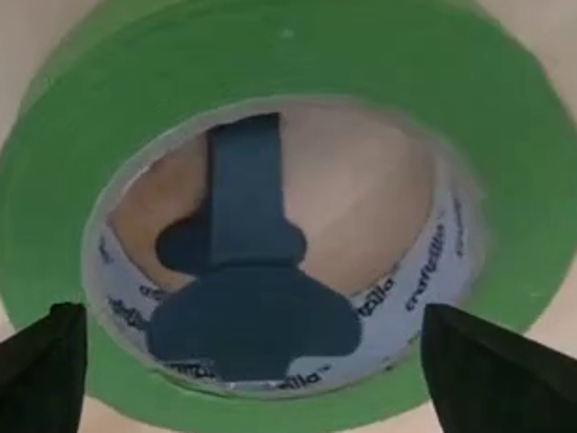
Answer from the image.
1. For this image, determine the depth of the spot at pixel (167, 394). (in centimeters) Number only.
14.6
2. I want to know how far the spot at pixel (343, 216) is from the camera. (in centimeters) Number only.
15.0
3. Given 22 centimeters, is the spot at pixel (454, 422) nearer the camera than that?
Yes.
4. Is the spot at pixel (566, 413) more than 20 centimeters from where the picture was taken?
No.
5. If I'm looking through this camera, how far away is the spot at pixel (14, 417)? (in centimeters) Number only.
6.9
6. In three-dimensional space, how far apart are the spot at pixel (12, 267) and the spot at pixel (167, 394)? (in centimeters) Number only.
5.2
